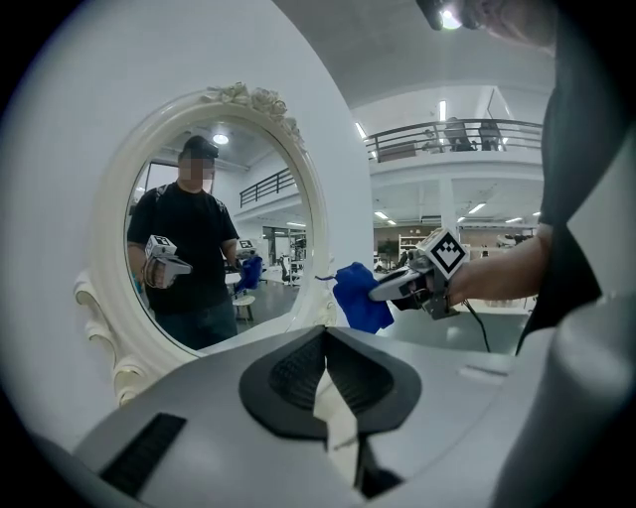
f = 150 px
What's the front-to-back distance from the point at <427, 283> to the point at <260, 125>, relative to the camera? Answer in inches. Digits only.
2.6
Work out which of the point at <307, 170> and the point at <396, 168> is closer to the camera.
point at <307, 170>
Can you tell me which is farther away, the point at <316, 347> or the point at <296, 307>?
point at <296, 307>
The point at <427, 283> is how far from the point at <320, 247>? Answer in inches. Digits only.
13.3
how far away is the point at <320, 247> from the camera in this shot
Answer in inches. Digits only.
19.6
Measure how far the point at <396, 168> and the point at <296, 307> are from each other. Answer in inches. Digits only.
122.1
